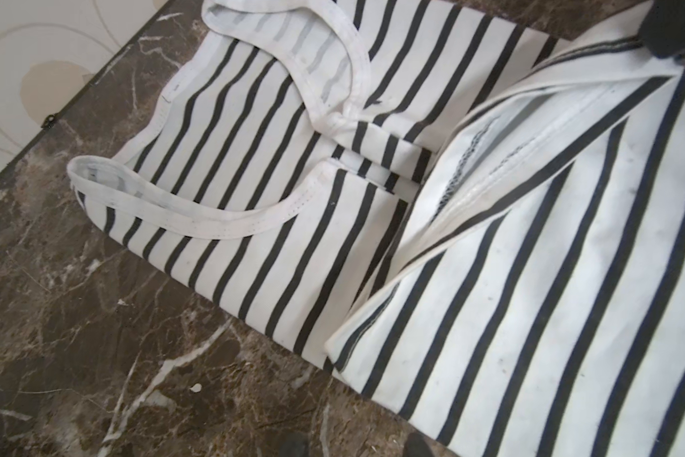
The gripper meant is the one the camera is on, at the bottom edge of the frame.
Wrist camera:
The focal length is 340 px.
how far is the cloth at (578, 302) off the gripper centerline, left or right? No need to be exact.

10 centimetres to the right

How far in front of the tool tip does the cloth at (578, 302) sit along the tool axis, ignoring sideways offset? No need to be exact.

7 centimetres

